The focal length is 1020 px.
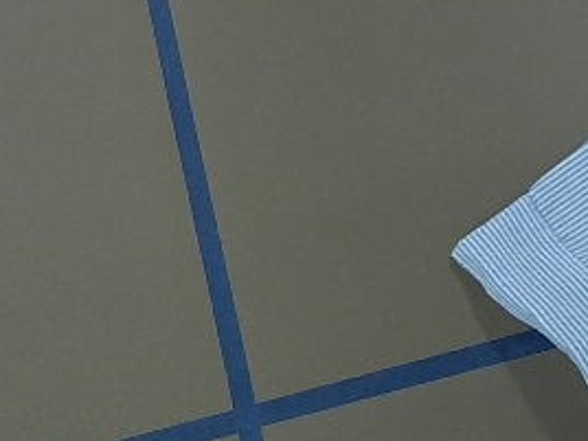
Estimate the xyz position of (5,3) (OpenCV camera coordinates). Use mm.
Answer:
(-140, -106, 505)

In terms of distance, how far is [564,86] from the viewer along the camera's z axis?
0.451 m

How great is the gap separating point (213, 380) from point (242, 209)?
2.99 inches

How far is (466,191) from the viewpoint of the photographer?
449 mm

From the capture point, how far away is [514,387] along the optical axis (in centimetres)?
43.0

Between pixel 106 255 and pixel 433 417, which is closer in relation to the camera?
pixel 433 417

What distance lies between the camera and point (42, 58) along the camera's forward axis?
0.495 metres

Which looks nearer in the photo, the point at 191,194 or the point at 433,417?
the point at 433,417

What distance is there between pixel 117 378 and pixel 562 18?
0.843ft

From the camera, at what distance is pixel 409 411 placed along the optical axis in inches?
17.14

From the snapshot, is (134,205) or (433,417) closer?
(433,417)

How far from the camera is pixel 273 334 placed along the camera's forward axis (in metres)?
0.451

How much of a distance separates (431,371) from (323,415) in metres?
0.049

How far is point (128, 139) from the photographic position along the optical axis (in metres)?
0.480

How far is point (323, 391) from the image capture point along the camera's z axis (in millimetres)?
443

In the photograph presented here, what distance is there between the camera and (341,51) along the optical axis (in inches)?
18.58

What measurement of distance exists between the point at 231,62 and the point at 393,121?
0.082 m

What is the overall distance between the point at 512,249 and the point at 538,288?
0.070 ft

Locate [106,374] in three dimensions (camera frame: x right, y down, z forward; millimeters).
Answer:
(-81, 67, 460)

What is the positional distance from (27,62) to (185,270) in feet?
0.427

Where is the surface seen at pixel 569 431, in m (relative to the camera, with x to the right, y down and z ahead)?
(0.114, 0.087, 0.423)
